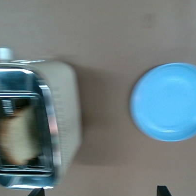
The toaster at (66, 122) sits 249 mm from the gripper's fingertips.
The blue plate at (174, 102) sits 368 mm from the gripper's fingertips.
